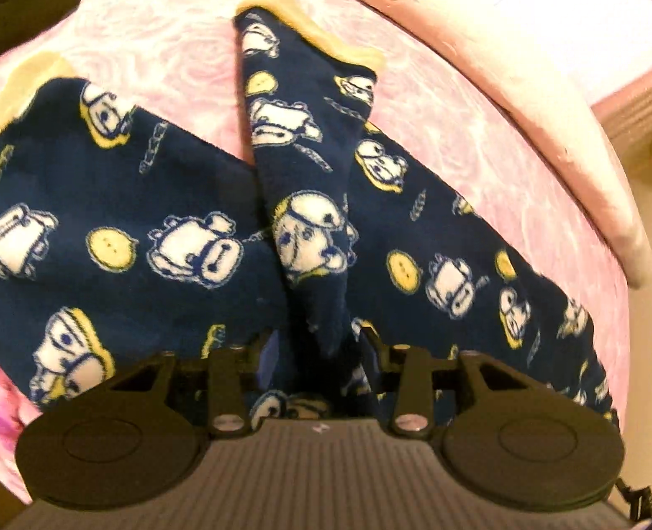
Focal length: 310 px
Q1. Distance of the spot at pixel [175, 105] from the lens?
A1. 21.1 centimetres

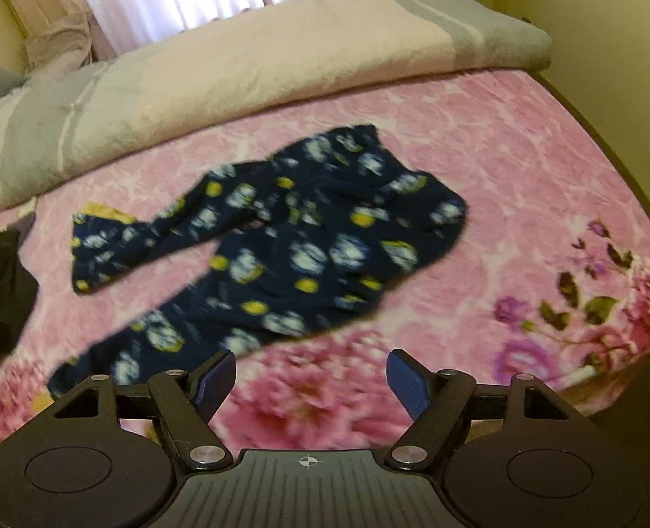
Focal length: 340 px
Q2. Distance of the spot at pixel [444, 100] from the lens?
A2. 71.8 centimetres

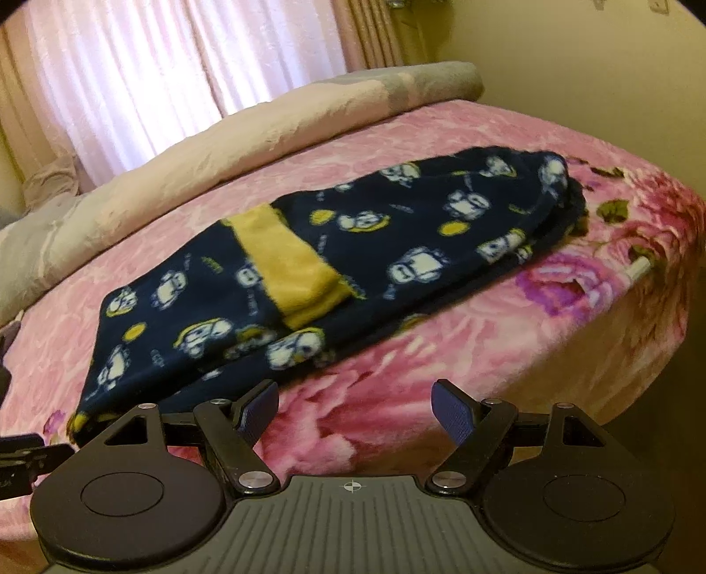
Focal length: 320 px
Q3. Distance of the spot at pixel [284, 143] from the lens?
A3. 66.4 centimetres

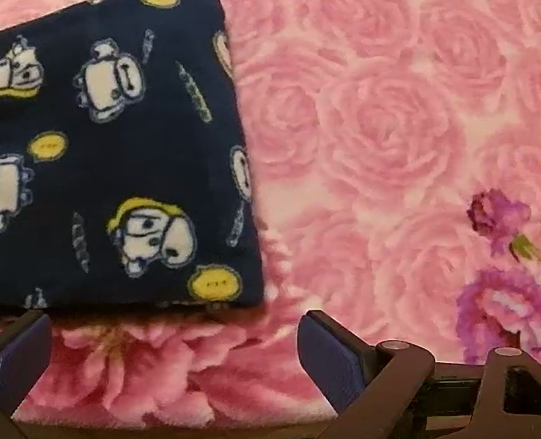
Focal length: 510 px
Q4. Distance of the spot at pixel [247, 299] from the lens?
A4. 32.7 centimetres

